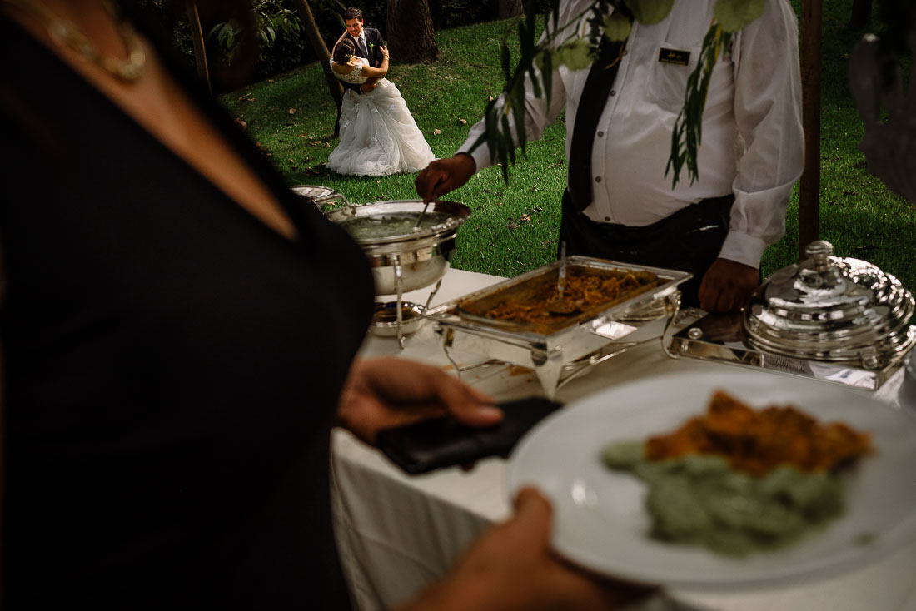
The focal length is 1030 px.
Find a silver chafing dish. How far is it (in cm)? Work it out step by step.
Position in the image: (558, 337)
Endpoints: (440, 340), (679, 302)
Apparent span = √((679 - 440)² + (340 - 302)²) = 242 px
Physical span ≈ 56.2 cm
Distance = focal length · physical span / apparent span = 1030 · 56.2 / 242 = 239.2 cm
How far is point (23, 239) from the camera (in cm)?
133.3
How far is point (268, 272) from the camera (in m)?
1.50
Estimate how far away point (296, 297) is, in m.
1.52
